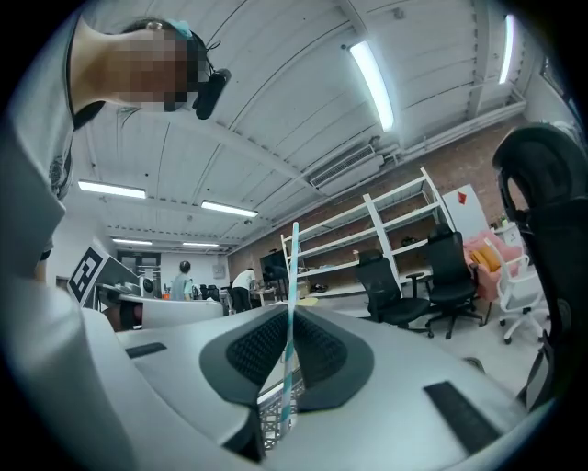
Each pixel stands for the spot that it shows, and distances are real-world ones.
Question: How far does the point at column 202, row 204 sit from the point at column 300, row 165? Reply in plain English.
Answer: The real-world distance between the point at column 300, row 165 and the point at column 202, row 204 is approximately 177.1 cm.

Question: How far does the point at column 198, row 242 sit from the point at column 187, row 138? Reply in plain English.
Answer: The real-world distance between the point at column 187, row 138 and the point at column 198, row 242 is approximately 332.7 cm.

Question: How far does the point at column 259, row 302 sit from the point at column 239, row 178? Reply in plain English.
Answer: The real-world distance between the point at column 239, row 178 and the point at column 259, row 302 is approximately 304.9 cm.

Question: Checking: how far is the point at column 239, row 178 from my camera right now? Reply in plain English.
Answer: Measured from the camera, the point at column 239, row 178 is 216.7 cm away.

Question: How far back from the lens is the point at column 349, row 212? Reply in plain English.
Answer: The point at column 349, row 212 lies at roughly 206.8 cm from the camera.

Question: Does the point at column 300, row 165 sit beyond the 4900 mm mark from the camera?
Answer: nope

